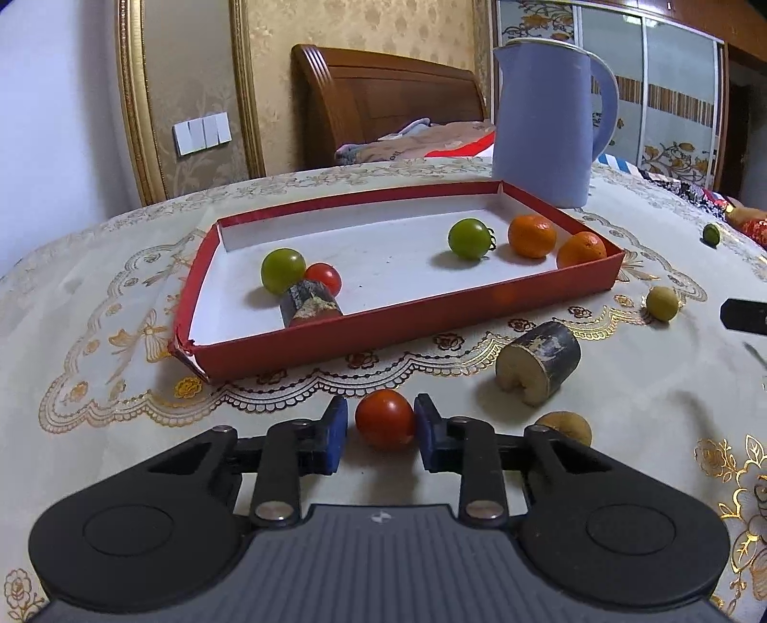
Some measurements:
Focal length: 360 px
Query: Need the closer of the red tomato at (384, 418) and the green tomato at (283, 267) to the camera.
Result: red tomato
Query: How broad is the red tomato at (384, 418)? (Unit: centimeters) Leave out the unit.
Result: 2.3
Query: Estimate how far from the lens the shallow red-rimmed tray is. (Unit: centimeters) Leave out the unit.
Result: 26.5
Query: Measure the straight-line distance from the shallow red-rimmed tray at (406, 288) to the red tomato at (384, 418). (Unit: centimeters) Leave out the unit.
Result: 14.4
